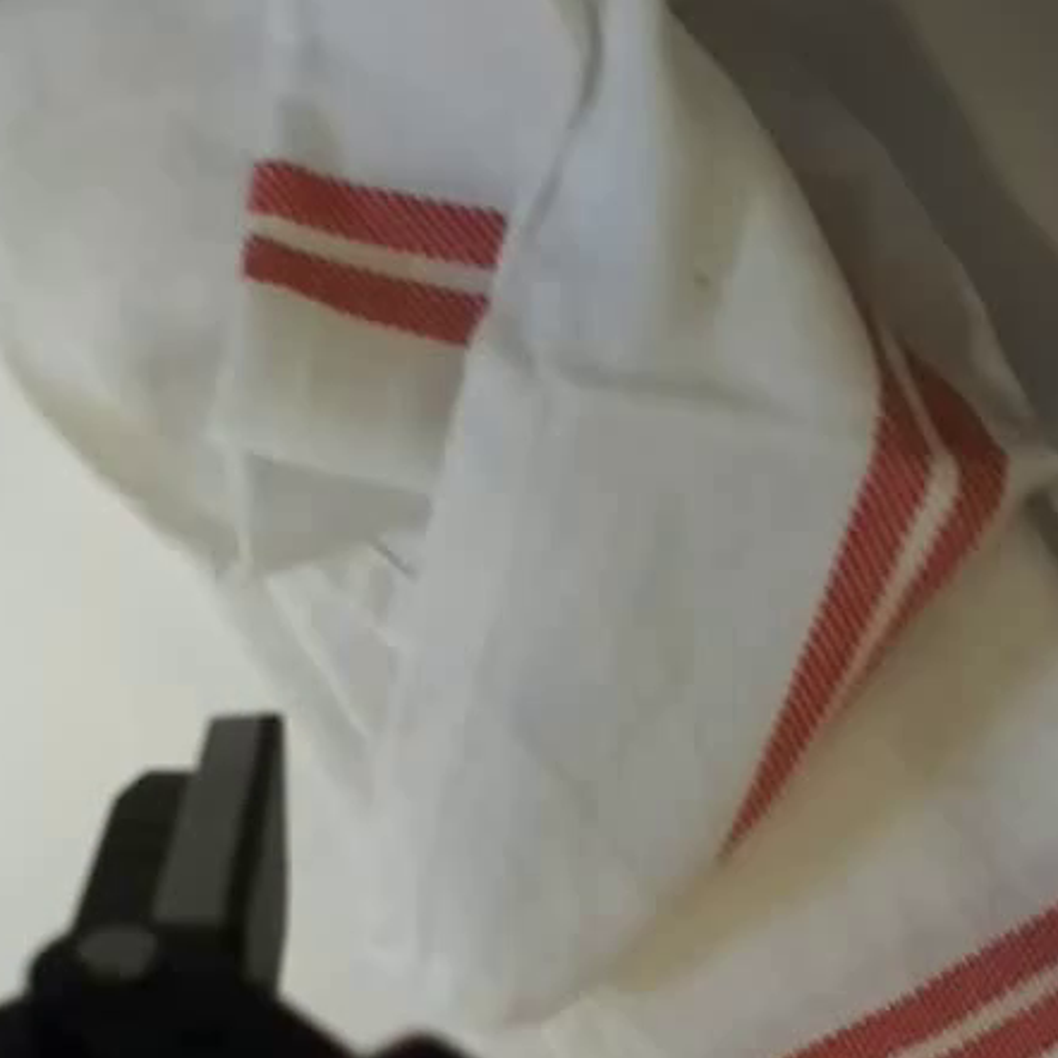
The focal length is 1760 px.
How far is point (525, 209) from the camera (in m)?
0.313
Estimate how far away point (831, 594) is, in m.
0.292
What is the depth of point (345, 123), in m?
0.325
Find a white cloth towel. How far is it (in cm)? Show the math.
Position in the image: (463, 281)
Edge pixels: (347, 829), (1008, 379)
Apparent span = √((1008 - 347)² + (829 - 379)²) = 800 px
Real span ≈ 14.7 cm
Distance from the camera = focal length × real span / apparent span = 1760 × 14.7 / 800 = 32.3 cm
